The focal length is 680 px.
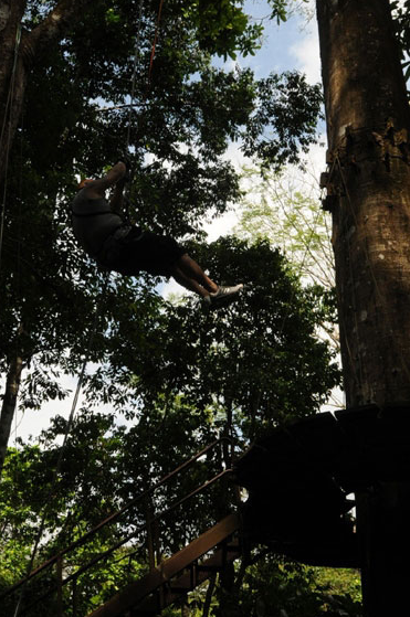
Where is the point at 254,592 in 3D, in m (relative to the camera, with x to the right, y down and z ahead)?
(0.69, 3.99, 9.76)

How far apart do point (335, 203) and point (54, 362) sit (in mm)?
8421

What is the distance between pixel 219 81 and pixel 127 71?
2.08 meters

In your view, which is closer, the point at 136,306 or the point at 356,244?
the point at 356,244

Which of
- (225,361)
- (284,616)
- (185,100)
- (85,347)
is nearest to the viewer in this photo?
(284,616)

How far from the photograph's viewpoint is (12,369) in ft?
37.7

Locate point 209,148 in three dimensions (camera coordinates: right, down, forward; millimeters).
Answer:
(89, -3324, 13938)

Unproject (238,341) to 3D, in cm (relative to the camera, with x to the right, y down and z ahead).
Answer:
(57, 57, 1196)

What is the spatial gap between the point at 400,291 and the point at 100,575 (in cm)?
1114

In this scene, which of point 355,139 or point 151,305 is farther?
point 151,305

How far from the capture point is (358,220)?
334 cm

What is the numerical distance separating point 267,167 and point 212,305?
911 cm

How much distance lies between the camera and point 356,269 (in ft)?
10.6

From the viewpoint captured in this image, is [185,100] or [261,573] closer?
[261,573]

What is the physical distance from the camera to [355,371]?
3056 millimetres

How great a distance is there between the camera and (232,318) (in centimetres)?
1219

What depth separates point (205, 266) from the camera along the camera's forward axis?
40.8 feet

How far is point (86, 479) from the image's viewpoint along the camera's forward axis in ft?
37.1

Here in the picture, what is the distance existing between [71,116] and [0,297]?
304cm

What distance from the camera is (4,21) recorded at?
6125mm

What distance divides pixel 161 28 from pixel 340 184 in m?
10.9

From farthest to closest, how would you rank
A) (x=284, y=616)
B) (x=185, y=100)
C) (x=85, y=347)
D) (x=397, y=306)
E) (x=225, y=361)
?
(x=185, y=100), (x=225, y=361), (x=85, y=347), (x=284, y=616), (x=397, y=306)

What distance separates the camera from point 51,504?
11.6 meters
